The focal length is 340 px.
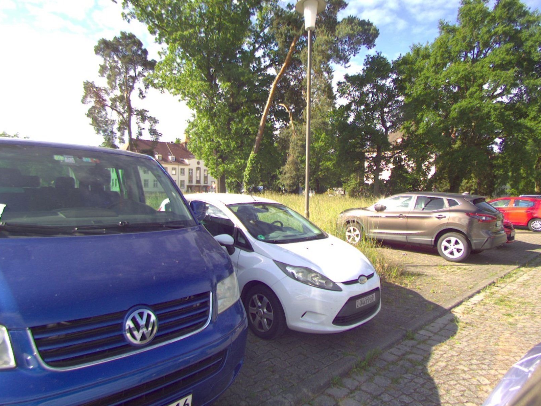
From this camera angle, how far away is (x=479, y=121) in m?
39.9

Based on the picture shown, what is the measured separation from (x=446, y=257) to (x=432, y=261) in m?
0.59

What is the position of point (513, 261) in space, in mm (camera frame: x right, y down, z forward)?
(5649, 1307, 8124)

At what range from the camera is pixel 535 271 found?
23.8 feet

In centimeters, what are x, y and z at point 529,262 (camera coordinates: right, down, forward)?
(616, 135, 833)

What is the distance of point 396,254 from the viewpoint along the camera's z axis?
854 centimetres

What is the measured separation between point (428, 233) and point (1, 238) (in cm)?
860

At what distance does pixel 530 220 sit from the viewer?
51.2 feet

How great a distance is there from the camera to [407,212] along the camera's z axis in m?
8.83

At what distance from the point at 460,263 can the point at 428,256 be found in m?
0.78

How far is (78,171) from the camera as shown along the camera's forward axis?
520 cm

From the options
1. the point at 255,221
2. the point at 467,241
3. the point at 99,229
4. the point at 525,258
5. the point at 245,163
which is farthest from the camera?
the point at 245,163

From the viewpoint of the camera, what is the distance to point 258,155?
113 ft

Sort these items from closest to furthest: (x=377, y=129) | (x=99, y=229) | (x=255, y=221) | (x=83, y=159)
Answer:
1. (x=99, y=229)
2. (x=83, y=159)
3. (x=255, y=221)
4. (x=377, y=129)

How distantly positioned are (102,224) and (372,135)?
129 feet

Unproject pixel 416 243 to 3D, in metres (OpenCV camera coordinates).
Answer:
(3.80, 1.01, 9.02)

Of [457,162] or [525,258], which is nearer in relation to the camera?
[525,258]

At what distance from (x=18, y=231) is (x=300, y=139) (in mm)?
29289

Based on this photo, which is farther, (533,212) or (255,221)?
(533,212)

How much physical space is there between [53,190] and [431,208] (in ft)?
26.5

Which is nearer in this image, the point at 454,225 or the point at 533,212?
the point at 454,225

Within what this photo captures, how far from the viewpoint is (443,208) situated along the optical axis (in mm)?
8488

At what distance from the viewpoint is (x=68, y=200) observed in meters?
3.34
